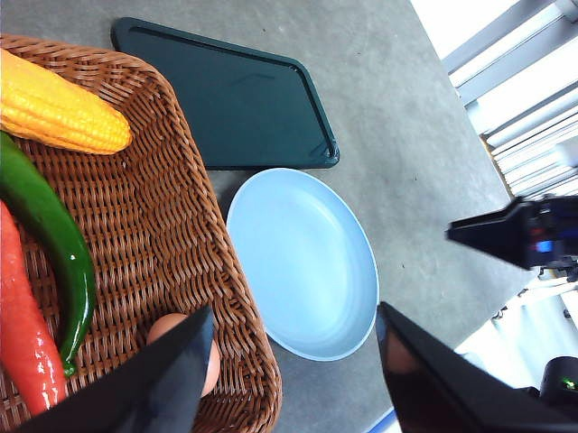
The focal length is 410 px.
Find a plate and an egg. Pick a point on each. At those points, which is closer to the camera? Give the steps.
Plate: at (300, 241), depth: about 45.3 cm
Egg: at (165, 320), depth: about 28.3 cm
Comparison: 28.3 < 45.3
Closer to the camera: egg
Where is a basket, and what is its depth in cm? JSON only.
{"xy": [141, 203], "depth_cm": 33.0}
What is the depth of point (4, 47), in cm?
25.9
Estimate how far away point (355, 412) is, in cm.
40.8
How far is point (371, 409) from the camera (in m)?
0.425
